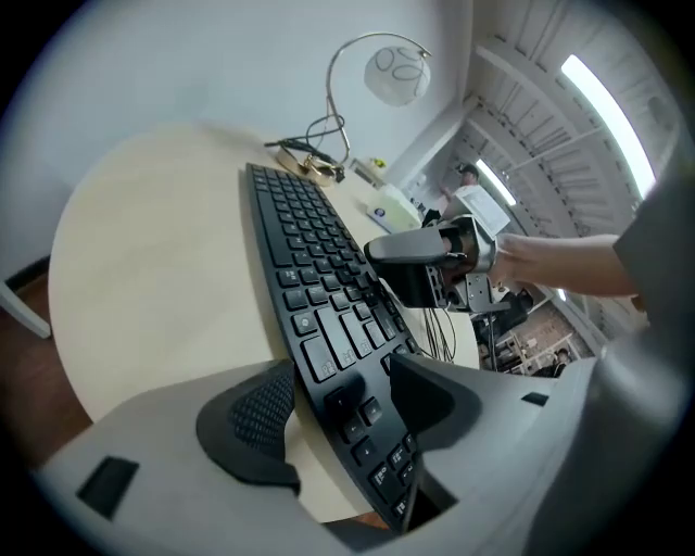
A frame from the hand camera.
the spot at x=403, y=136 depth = 180.0cm.
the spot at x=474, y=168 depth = 143.3cm.
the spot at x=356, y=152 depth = 154.9cm.
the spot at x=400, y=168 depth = 242.1cm.
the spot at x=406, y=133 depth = 176.3cm.
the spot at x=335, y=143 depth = 123.2cm.
